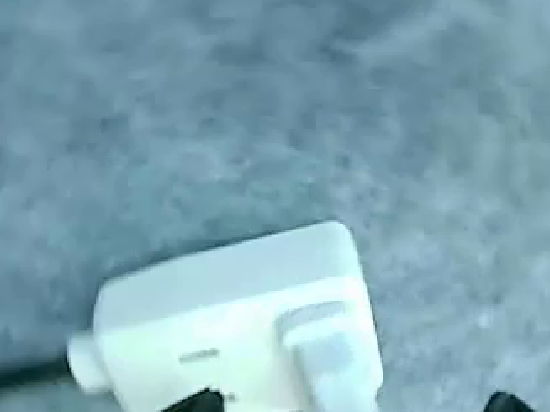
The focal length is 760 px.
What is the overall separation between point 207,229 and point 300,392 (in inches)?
1.35

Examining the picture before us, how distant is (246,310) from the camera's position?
0.126 meters

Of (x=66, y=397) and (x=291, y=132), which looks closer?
(x=291, y=132)

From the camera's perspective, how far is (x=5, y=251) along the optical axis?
0.141m

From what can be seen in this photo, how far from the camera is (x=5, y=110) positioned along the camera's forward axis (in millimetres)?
128

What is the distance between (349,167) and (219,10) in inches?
1.33

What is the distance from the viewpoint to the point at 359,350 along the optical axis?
0.120 m

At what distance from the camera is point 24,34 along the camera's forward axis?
12.2cm

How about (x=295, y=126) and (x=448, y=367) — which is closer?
(x=295, y=126)

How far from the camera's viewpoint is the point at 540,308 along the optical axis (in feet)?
0.479

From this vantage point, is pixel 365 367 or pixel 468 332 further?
pixel 468 332

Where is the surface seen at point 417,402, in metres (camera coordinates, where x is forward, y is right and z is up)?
(0.159, 0.031, -0.042)

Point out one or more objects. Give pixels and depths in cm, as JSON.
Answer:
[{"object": "plug", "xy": [333, 362], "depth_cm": 11.7}]

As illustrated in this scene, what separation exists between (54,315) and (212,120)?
52 mm

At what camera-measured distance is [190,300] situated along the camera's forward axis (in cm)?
12.9

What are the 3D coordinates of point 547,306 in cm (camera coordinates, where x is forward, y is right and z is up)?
(14.6, 5.3, -2.0)

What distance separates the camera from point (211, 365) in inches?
5.13
